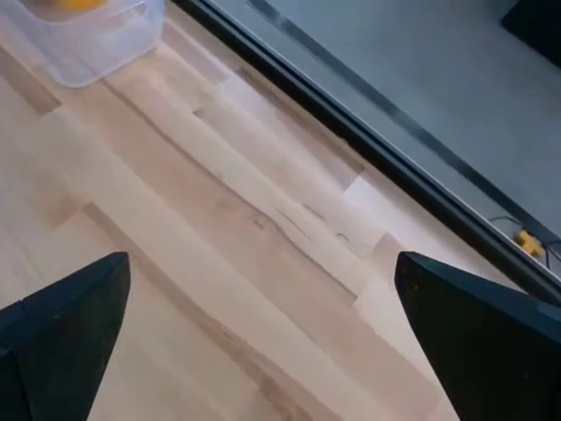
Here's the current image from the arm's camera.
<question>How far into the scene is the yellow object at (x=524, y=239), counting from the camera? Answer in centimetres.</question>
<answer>around 145.3 cm</answer>
